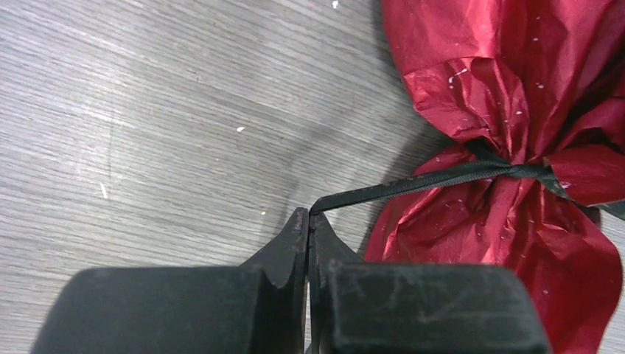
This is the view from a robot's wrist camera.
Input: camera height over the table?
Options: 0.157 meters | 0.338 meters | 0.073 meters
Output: 0.157 meters
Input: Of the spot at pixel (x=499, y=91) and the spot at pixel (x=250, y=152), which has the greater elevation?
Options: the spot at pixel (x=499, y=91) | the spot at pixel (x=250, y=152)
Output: the spot at pixel (x=499, y=91)
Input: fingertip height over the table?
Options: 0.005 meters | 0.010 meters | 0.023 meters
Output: 0.023 meters
